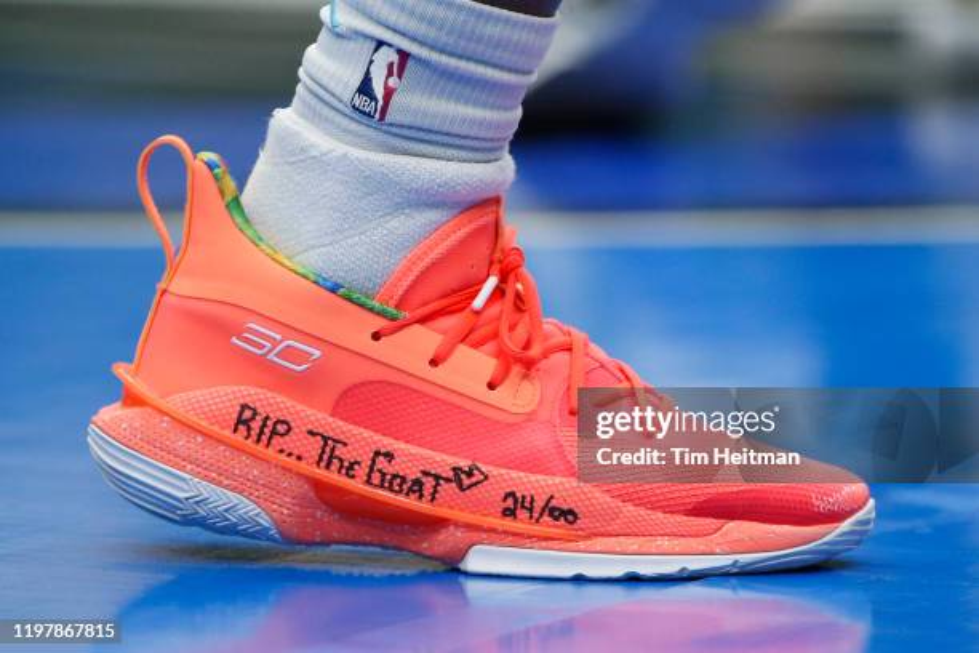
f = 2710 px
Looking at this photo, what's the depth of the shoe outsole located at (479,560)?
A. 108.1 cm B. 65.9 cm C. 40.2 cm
A. 108.1 cm

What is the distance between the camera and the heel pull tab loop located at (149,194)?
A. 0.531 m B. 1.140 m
B. 1.140 m

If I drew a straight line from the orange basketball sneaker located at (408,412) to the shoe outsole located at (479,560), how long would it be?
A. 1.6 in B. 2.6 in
B. 2.6 in

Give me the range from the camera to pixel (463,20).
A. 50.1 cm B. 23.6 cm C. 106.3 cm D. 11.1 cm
C. 106.3 cm

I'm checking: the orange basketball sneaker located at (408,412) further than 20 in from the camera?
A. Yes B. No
A. Yes

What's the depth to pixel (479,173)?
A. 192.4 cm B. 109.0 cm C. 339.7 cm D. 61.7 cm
B. 109.0 cm

